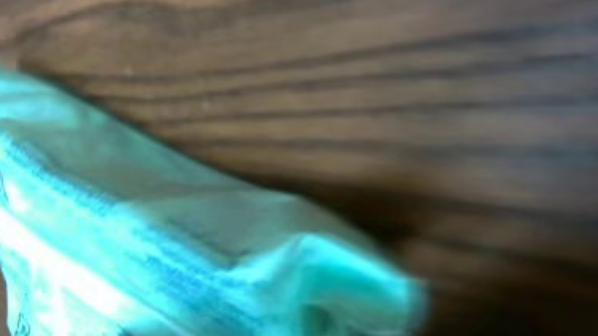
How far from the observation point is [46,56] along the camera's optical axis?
0.124 m

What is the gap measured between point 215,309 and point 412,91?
0.042 metres

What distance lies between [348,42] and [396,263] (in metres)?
0.034

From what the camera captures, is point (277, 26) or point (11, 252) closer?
point (277, 26)

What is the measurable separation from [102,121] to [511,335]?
88mm

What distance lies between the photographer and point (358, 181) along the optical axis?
0.084 metres

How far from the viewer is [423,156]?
0.077 metres

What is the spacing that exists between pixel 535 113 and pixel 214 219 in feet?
0.150

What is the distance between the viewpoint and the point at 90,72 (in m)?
0.115

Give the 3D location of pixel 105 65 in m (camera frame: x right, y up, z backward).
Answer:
(-0.044, 0.023, -0.112)

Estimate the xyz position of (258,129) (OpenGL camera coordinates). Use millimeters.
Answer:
(-7, 7, -92)

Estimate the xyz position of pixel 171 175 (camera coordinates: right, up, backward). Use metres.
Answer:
(-0.025, -0.001, -0.098)

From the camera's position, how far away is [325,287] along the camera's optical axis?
76mm

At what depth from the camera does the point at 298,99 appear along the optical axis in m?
0.086

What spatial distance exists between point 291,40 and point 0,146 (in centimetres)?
6.7

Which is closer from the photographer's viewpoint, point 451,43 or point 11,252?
point 451,43

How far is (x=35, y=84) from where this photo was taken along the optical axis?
120 mm

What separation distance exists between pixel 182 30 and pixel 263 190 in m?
0.034

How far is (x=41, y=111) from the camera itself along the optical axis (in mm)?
110

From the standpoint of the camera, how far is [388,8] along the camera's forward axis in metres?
0.075

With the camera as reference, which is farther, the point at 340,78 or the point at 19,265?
the point at 19,265
